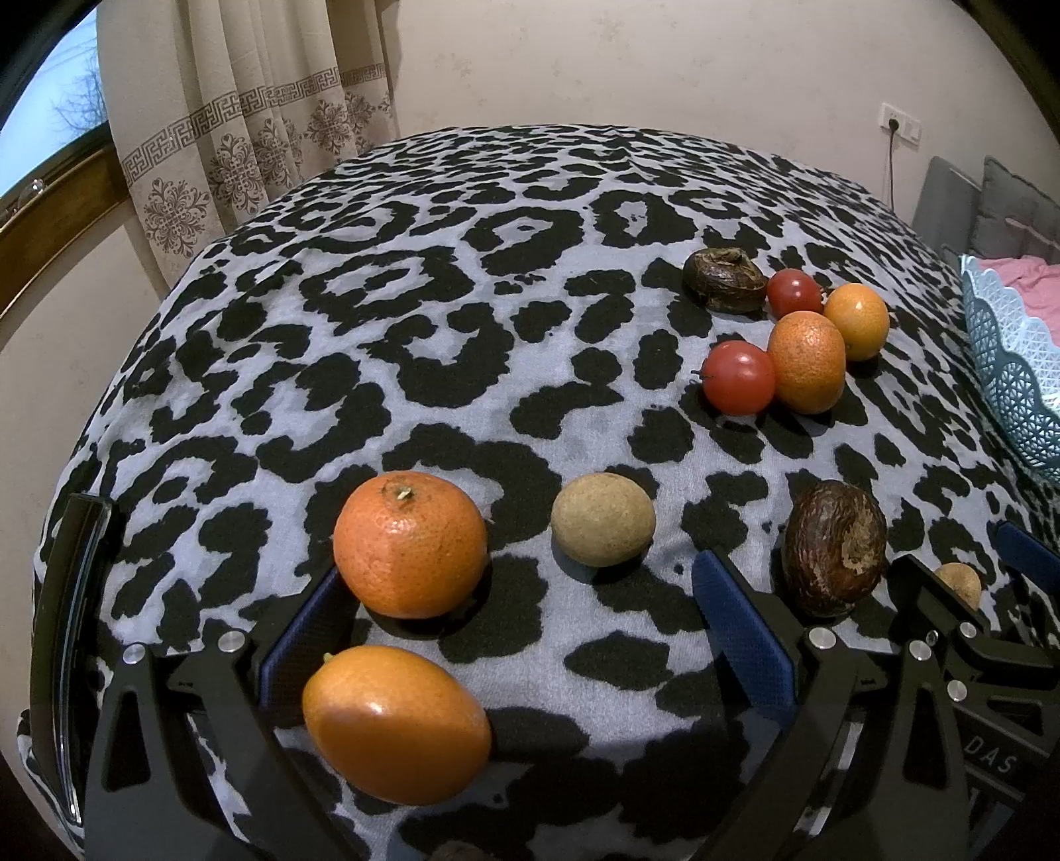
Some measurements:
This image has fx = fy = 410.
**Question:** Would the dark wrinkled fruit at (837, 527) be cut away before the middle if you cropped the photo bit by bit from its left side?
**Answer:** no

**Question:** If someone named the wrong side of the dark wrinkled fruit at (837, 527) for the oval orange fruit at (410, 533) from the camera's view, which side would a correction say: left or right?
**Answer:** left

**Question:** Suppose the frame gets spun around a half turn. Would the oval orange fruit at (410, 533) then be to the left or right of the beige ball-like fruit at (601, 515)?
**Answer:** right

